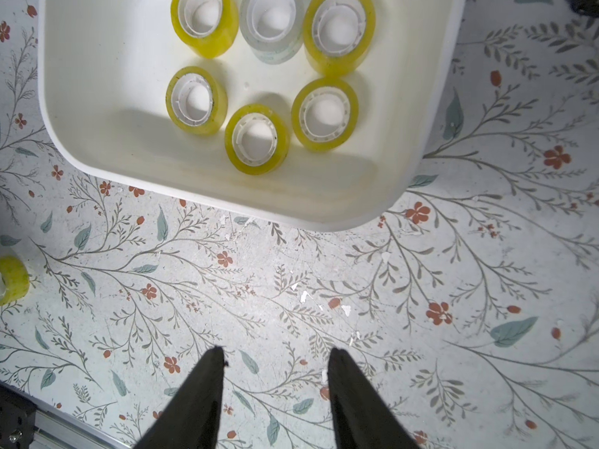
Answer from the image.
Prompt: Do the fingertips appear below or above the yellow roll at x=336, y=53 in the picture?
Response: In the picture, the fingertips are below the yellow roll at x=336, y=53.

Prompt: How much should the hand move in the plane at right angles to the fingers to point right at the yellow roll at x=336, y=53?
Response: 37 mm to the right and 104 mm up should do it.

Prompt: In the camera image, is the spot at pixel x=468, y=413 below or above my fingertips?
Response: In the camera image, the spot at pixel x=468, y=413 is below the fingertips.

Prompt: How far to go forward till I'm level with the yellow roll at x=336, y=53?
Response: Around 141 mm to go.

